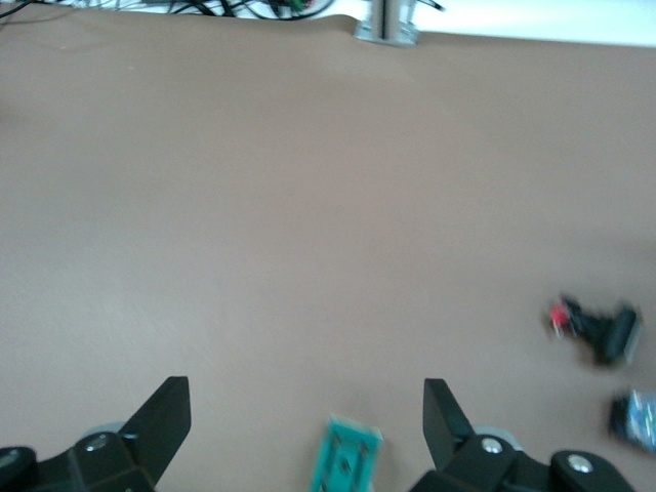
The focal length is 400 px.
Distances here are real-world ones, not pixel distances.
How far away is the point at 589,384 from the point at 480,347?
94 mm

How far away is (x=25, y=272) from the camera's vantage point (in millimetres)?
439

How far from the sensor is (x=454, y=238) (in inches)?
16.32

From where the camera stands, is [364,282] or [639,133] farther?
[639,133]

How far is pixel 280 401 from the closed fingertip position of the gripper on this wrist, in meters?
0.210

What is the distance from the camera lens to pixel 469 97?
1.631 feet

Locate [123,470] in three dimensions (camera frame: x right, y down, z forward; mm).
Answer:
(-48, 51, 91)

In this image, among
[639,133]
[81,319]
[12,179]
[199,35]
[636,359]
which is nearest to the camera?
[636,359]

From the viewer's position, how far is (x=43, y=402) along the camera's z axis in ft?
1.229

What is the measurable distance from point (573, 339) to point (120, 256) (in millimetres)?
467

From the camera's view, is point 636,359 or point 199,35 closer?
point 636,359

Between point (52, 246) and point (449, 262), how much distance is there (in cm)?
44.2

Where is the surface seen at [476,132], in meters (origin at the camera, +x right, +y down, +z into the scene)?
(0.173, -0.141, 0.473)

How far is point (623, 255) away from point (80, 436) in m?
0.544

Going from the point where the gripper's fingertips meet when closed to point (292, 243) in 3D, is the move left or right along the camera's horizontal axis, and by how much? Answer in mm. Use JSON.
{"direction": "left", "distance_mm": 31}

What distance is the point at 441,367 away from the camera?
35.9 centimetres

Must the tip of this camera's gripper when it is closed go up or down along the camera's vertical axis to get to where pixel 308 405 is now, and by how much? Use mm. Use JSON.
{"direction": "down", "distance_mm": 76}

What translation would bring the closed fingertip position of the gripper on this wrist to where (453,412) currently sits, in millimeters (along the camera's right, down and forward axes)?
(48, -12, -42)

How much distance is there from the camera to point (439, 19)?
0.567 metres

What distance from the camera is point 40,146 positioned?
52.2cm

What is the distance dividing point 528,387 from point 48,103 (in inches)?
27.30

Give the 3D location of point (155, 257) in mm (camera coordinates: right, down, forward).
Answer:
(-192, 8, 433)

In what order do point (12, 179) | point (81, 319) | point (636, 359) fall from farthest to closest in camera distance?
1. point (12, 179)
2. point (81, 319)
3. point (636, 359)

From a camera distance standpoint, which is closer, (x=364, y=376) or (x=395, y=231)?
(x=364, y=376)

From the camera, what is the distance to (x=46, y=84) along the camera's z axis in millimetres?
575

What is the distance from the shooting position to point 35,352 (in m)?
0.397

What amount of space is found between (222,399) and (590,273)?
0.371 m
